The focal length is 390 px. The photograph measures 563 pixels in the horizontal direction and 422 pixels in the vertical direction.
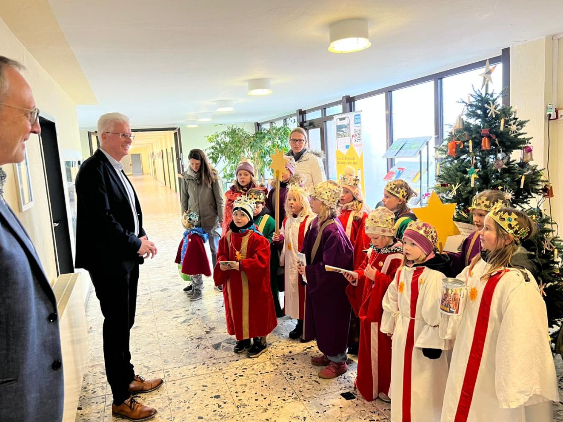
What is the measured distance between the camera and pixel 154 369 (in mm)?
2887

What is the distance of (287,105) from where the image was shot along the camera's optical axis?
340 inches

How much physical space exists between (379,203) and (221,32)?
197 cm

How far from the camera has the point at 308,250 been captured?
8.92 ft

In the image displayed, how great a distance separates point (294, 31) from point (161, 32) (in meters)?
1.02

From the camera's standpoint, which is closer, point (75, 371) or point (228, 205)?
point (75, 371)

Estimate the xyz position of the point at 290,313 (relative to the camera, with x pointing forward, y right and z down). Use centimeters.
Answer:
(319, 8, 85)

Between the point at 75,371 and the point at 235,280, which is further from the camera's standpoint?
the point at 235,280

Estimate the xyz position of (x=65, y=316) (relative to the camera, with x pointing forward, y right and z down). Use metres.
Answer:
(2.13, -1.19, 0.58)

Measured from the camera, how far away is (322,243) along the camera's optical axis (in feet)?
8.55

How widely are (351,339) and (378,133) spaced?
4796mm

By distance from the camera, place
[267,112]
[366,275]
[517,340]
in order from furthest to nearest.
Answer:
[267,112], [366,275], [517,340]

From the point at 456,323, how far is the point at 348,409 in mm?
928

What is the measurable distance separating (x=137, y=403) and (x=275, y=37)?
286 centimetres

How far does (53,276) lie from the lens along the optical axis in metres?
3.10

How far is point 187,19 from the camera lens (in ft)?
8.72

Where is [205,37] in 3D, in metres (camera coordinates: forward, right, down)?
(3.10, -0.61, -1.39)

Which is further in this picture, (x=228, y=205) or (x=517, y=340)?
(x=228, y=205)

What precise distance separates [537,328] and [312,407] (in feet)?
4.37

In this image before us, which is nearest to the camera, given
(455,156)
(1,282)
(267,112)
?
(1,282)

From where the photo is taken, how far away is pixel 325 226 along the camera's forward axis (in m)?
2.60

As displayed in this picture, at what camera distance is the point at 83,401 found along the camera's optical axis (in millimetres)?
2532

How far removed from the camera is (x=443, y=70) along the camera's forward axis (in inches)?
202
